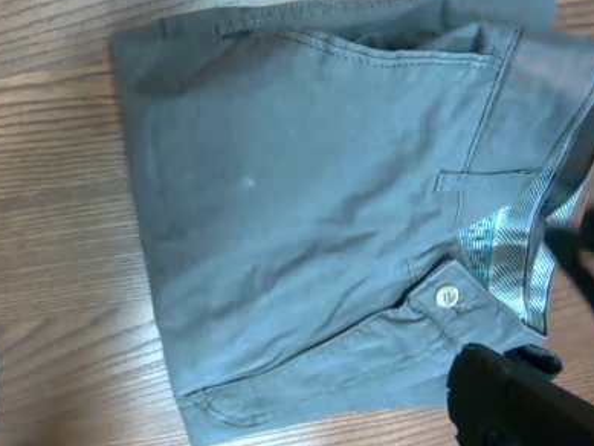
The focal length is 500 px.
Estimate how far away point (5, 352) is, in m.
0.35
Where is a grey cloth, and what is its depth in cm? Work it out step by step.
Pixel: (344, 124)
Opposite edges: (141, 239), (548, 171)
Apparent size = √((548 - 141)² + (239 - 171)²) = 413 px
Actual size ≈ 27.6 cm
Distance from the camera = focal length · actual size / apparent size = 500 · 27.6 / 413 = 33.4 cm
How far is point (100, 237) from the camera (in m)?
0.33
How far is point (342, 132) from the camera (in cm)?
30.6
